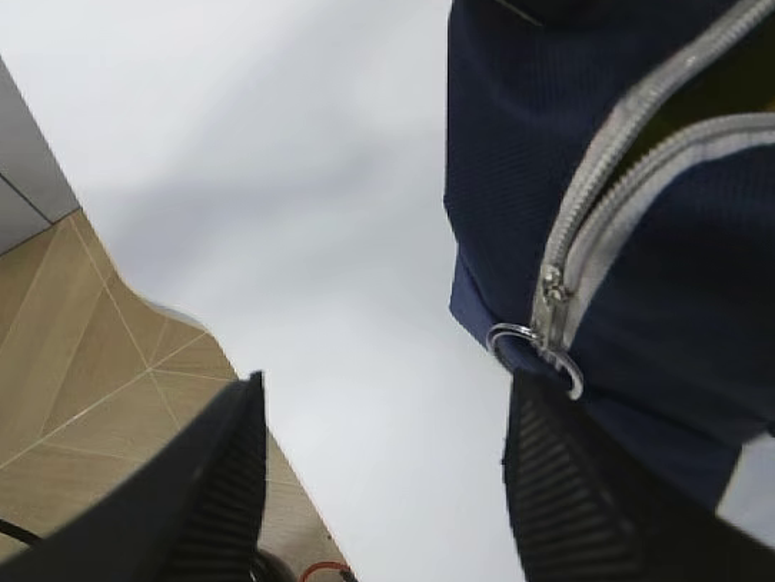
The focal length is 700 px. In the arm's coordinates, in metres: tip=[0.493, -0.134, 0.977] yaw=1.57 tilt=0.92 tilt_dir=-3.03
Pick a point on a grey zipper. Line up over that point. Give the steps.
Grey zipper: pixel (645, 99)
Going straight down, the gripper lands at: (438, 547)
Error right in the image ≈ 0.051 m
Error up in the image ≈ 0.053 m
Image right, in the arm's axes = (cos(yaw), sin(yaw)) = (cos(1.57), sin(1.57)) = (0.001, 1.000)
Image up, in the arm's axes = (-sin(yaw), cos(yaw)) = (-1.000, 0.001)
Move = error right × image right + error up × image up = 0.051 × (0.001, 1.000) + 0.053 × (-1.000, 0.001) = (-0.053, 0.051) m
Target = tip + move = (0.493, -0.134) + (-0.053, 0.051) = (0.440, -0.083) m
Distance to move = √((-0.053)² + 0.051²) = 0.074 m
Lined up before the move (within 0.02 m)? 0.074 ≥ 0.02, so no
